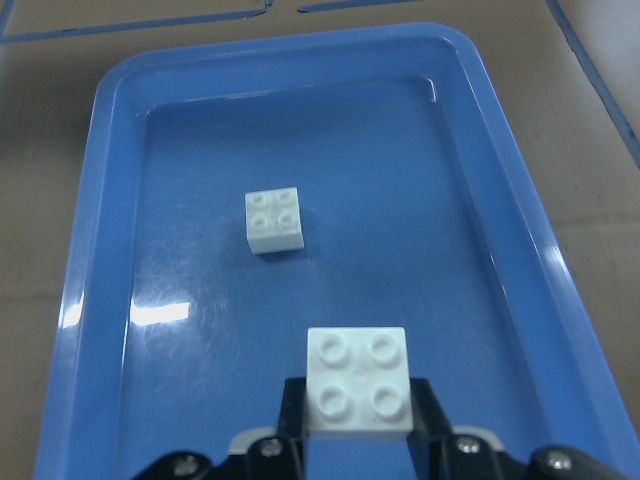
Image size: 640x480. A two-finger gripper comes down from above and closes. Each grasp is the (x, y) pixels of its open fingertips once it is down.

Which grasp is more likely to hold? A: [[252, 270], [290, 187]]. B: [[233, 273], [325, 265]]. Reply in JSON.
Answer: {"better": "A", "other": "misses"}

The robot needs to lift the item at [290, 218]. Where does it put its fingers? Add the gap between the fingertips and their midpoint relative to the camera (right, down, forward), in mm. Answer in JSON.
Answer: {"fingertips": [[232, 231], [319, 221]], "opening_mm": 54, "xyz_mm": [-28, -8, 285]}

